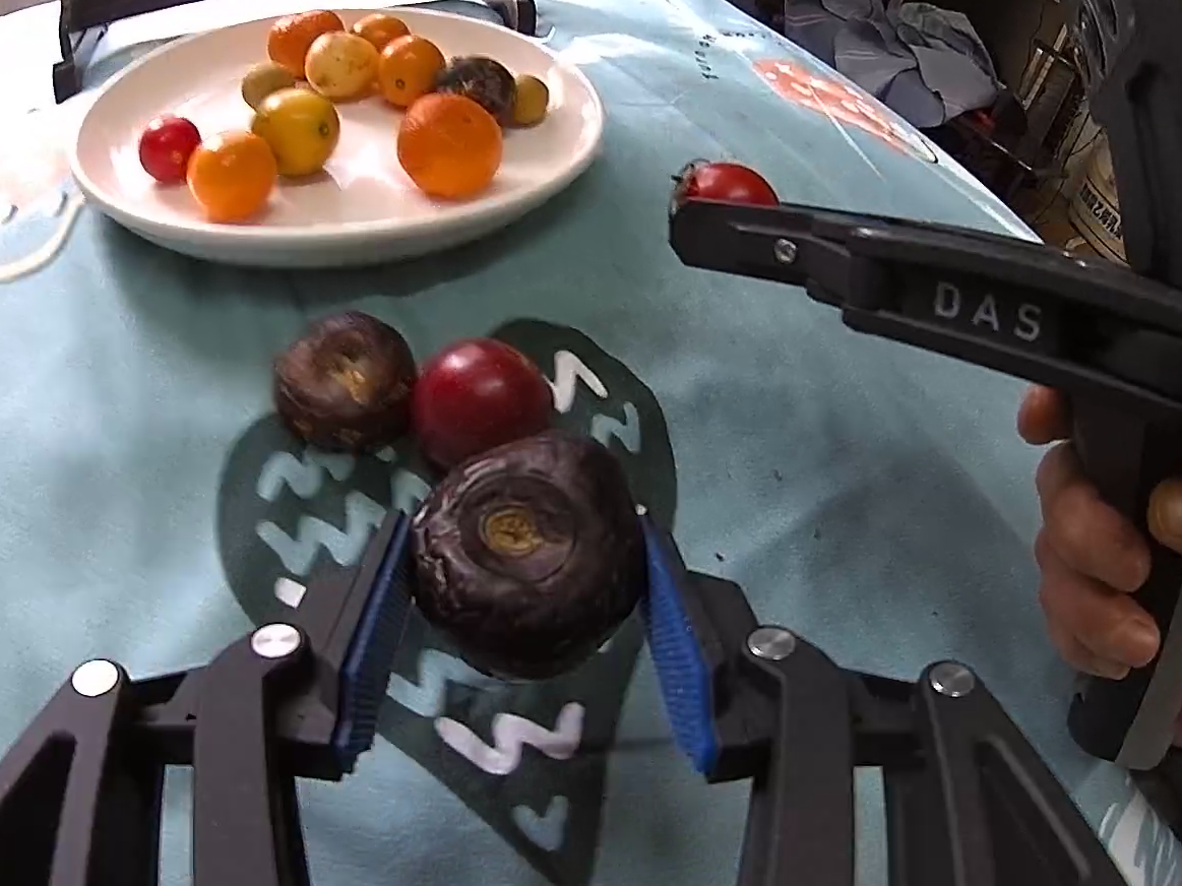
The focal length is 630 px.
Q1. If a flash went off at the camera, which object would its light reach first, the red plum or the dark wrinkled fruit at (529, 569)?
A1. the dark wrinkled fruit

Q2. If the picture loses rows of pixels from its top, does the dark wrinkled fruit at (529, 569) outlast the red plum?
A2. yes

Q3. In the OpenGL convention, where the camera looks down the negative z axis, which object has a z value nearer to zero, the red plum or the dark wrinkled fruit at (529, 569)?
A3. the dark wrinkled fruit

